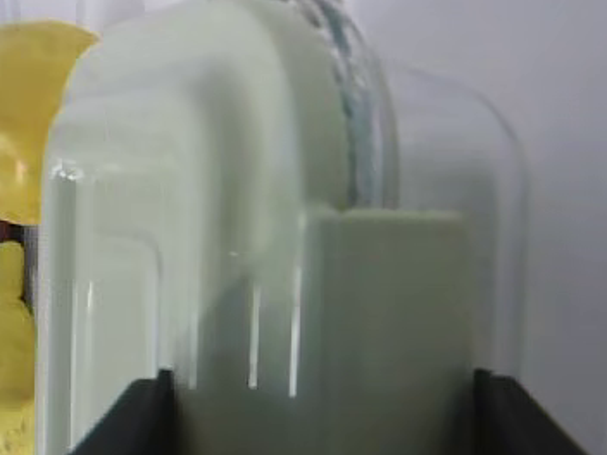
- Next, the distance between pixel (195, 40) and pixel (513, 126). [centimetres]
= 6.5
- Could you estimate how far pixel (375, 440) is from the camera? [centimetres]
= 9.9
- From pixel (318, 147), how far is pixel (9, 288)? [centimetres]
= 31.8
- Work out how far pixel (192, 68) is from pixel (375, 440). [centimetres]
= 5.8
